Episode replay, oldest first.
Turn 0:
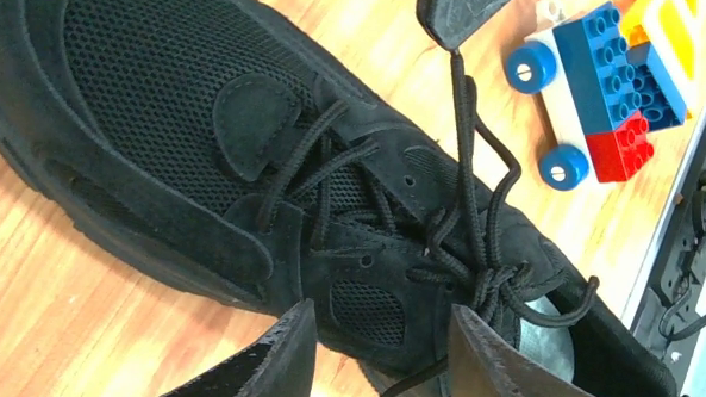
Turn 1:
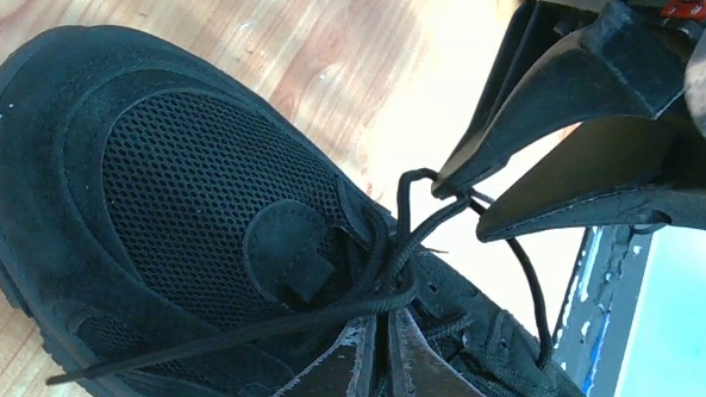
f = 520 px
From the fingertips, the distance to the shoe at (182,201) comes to 2.4 in.
